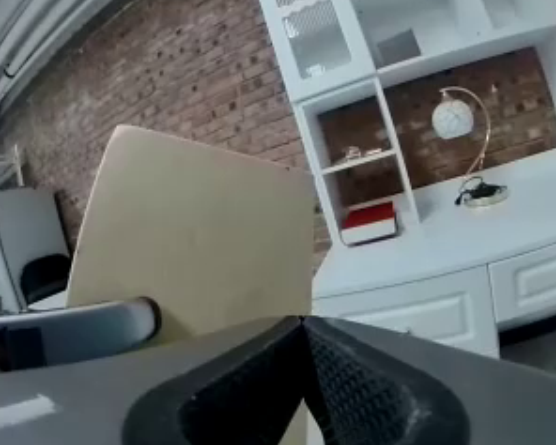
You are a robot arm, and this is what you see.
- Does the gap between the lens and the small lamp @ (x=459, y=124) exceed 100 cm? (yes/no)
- no
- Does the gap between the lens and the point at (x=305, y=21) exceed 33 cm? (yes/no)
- yes
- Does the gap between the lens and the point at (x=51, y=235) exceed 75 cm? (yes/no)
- yes
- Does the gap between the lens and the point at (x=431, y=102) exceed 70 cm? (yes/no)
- yes
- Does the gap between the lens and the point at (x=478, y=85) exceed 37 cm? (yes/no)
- yes
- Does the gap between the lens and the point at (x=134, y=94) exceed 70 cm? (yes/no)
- yes
